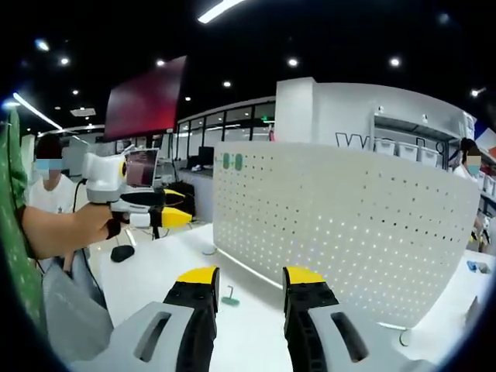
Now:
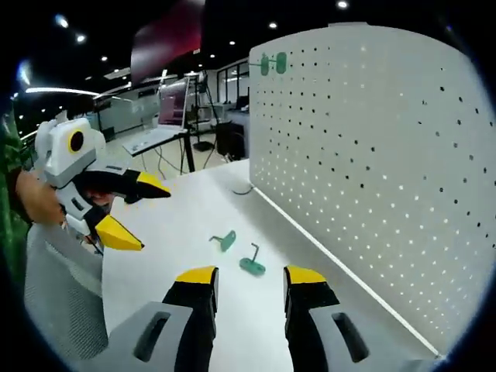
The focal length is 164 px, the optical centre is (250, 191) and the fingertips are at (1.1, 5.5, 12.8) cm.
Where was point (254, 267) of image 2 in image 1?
[231, 301]
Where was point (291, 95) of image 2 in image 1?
[245, 187]
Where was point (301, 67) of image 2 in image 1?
[253, 168]
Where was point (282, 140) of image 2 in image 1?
[239, 217]
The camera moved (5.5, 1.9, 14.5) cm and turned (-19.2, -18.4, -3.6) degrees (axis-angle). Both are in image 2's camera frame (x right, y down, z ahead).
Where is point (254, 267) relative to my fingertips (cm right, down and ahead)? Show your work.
Same point in image 1: (231, 301)
Lens distortion: too large to triangulate
Depth by eye ≈ 24.6 cm
Right of the camera ≈ 0.6 cm
Down from the camera ≈ 12.4 cm
From the fingertips = (right, down, depth) - fingertips = (0.6, 12.4, 24.6) - (1.1, 5.5, 12.8) = (-0.5, 6.9, 11.8) cm
Would the fingertips close on that exact spot? no
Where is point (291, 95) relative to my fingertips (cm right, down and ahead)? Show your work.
Same point in image 1: (245, 187)
Lens distortion: too large to triangulate
Depth by eye ≈ 23.7 cm
Right of the camera ≈ 6.8 cm
Down from the camera ≈ -16.2 cm
From the fingertips = (right, down, depth) - fingertips = (6.8, -16.2, 23.7) - (1.1, 5.5, 12.8) = (5.7, -21.7, 10.9) cm
Would the fingertips close on that exact spot? no
